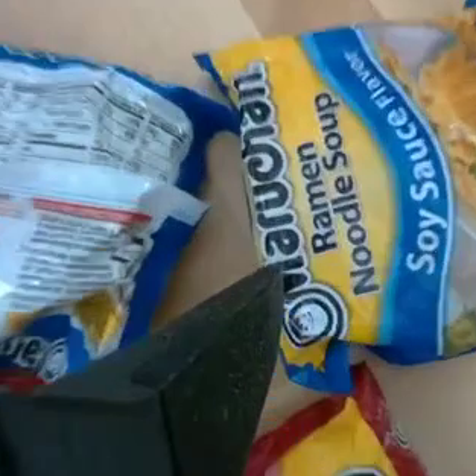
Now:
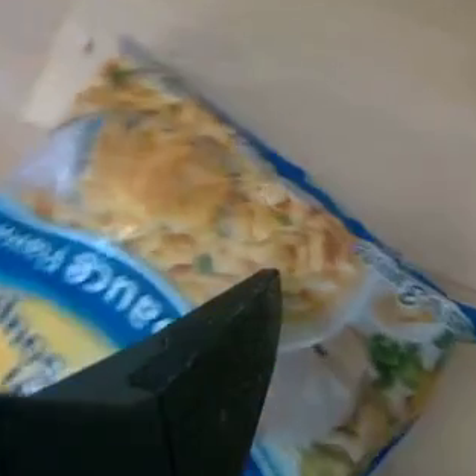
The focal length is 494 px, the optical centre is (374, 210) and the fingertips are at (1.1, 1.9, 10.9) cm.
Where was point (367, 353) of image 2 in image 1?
out of view
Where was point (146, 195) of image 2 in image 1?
[459, 106]
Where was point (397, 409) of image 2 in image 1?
out of view
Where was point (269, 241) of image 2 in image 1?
out of view
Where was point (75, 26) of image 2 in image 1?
out of view
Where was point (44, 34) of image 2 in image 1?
out of view
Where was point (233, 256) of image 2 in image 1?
out of view
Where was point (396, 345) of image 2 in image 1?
out of view
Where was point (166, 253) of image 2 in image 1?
[457, 147]
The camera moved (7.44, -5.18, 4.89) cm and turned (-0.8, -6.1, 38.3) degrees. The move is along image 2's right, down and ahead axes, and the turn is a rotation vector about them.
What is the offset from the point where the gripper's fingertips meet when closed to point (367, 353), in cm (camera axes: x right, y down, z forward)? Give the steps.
Same point in image 1: out of view, so can't triangulate
Estimated depth ≈ 11.9 cm
Right of the camera = (x − centre x) × depth / focal length = (367 − 374) × 11.9 / 494 = -0.2 cm
Down from the camera = (y − centre y) × depth / focal length = (353 − 210) × 11.9 / 494 = 3.4 cm
Offset = (right, down, depth) − fingertips = (-0.2, 3.4, 11.9) − (1.1, 1.9, 10.9) = (-1.3, 1.5, 1.0) cm
Between the fingers? no
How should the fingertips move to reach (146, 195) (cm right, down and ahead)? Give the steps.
Same point in image 1: (459, 106)
Lens distortion: small
With the camera's turn undone = (459, 106) rotated by (0.8, 6.1, -38.3) degrees = (423, 50)
Shift in x = 423 − 146 = 277 px
Pixels from centre = 423 − 374 = 49 px
Depth = (focal length × move right − pixels from centre × move ahead) / shift = (494 × 7.44 − 49 × 4.89) / 277 = (3675.36 − 239.61) / 277 = 3435.75 / 277 = 12.4 cm
Right of the camera = (x − centre x) × depth / focal length = (146 − 374) × 12.4 / 494 = -5.7 cm
Down from the camera = (y − centre y) × depth / focal length = (195 − 210) × 12.4 / 494 = -0.4 cm
Offset = (right, down, depth) − fingertips = (-5.7, -0.4, 12.4) − (1.1, 1.9, 10.9) = (-6.8, -2.3, 1.5) cm
Between the fingers? no
